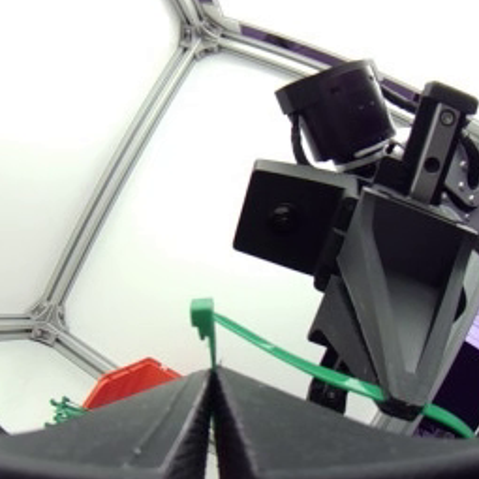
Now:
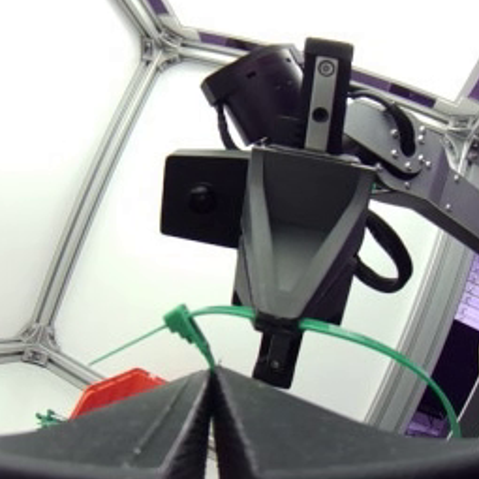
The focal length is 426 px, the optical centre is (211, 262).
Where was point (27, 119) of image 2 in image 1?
[60, 95]
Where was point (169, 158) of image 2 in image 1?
[255, 172]
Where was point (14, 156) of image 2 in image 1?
[43, 132]
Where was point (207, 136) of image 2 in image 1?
[239, 130]
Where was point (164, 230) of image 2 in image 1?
[237, 245]
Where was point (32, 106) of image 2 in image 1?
[67, 82]
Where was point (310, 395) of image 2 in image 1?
hidden
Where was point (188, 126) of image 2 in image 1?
[220, 119]
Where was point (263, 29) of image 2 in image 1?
[308, 30]
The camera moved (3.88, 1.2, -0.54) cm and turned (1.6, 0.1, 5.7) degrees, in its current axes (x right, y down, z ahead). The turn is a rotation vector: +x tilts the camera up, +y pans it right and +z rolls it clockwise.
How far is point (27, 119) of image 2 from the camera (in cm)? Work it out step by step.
Same point in image 1: (60, 95)
Lens distortion: too large to triangulate
Depth by eye ≈ 66.5 cm
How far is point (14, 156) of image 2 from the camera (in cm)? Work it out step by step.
Same point in image 1: (43, 132)
Lens distortion: too large to triangulate
Depth by eye ≈ 67.3 cm
